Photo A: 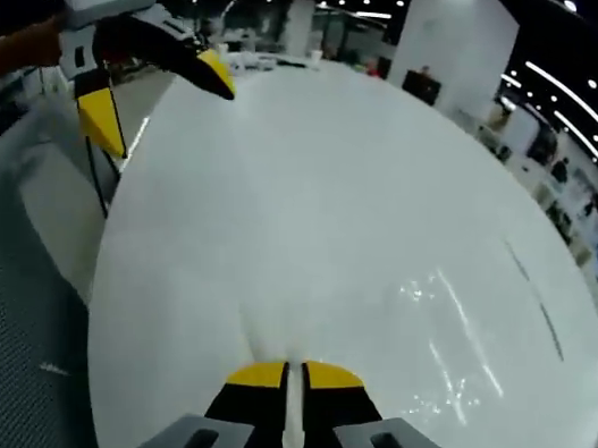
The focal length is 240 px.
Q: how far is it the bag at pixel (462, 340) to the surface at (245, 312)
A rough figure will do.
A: 211 millimeters
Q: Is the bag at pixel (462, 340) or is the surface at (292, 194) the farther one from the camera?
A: the surface at (292, 194)
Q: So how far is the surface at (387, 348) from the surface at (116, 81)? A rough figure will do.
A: 5466 millimeters
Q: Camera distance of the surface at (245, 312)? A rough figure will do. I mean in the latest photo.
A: 169 millimeters
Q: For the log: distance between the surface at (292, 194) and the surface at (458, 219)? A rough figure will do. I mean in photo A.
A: 264 millimeters
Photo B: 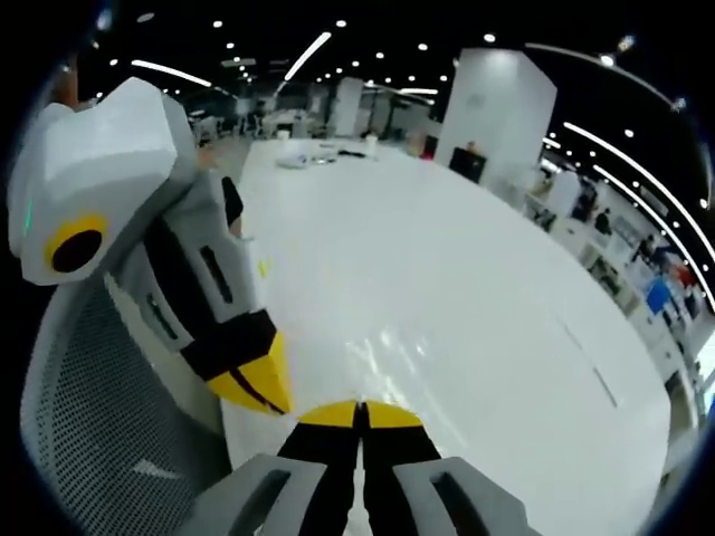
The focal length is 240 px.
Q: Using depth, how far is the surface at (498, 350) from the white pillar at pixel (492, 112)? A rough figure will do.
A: 2806 millimeters
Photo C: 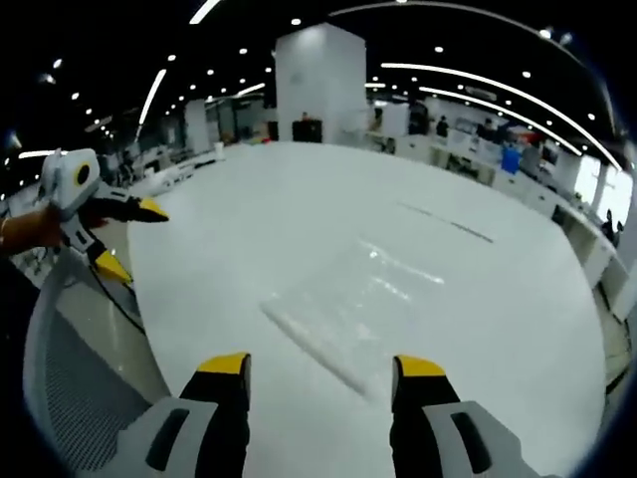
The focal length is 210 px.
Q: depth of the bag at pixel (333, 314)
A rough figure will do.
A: 244 millimeters
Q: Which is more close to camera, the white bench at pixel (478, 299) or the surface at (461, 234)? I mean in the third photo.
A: the white bench at pixel (478, 299)
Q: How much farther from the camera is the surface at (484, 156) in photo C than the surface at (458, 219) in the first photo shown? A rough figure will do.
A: 1314 millimeters
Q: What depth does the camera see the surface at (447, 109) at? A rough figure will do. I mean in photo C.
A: 3896 millimeters
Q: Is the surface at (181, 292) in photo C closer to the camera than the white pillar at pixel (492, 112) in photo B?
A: yes
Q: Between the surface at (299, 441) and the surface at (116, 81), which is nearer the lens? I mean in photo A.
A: the surface at (299, 441)
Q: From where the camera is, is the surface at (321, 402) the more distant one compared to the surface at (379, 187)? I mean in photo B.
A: no
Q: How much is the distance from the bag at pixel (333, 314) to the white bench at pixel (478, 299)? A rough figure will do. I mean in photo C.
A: 224 millimeters
